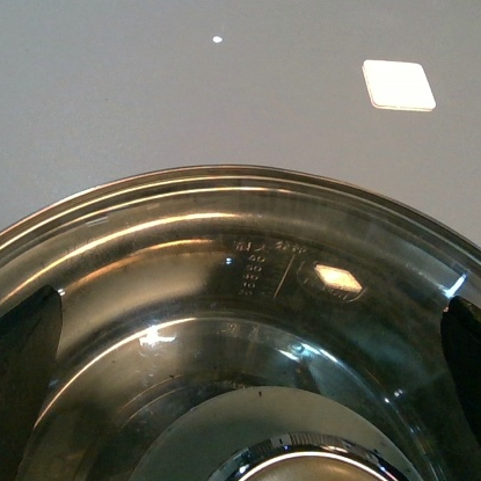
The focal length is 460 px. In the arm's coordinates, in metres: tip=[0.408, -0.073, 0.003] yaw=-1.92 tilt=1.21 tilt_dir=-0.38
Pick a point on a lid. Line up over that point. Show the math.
Lid: pixel (242, 237)
Going straight down, the gripper lands at: (190, 465)
Offset right in the image ≈ 0.009 m
Offset up in the image ≈ 0.057 m
Image right, in the arm's axes = (cos(yaw), sin(yaw)) = (cos(-1.92), sin(-1.92)) = (-0.342, -0.940)
Image up, in the arm's axes = (-sin(yaw), cos(yaw)) = (0.940, -0.342)
Move = offset right × image right + offset up × image up = 0.009 × (-0.342, -0.940) + 0.057 × (0.940, -0.342) = (0.051, -0.028) m
New position = tip + move = (0.408, -0.073) + (0.051, -0.028) = (0.459, -0.101) m
Distance to move = √(0.051² + (-0.028)²) = 0.058 m
Lined up to begin with (within 0.02 m)? 0.058 ≥ 0.02, so no
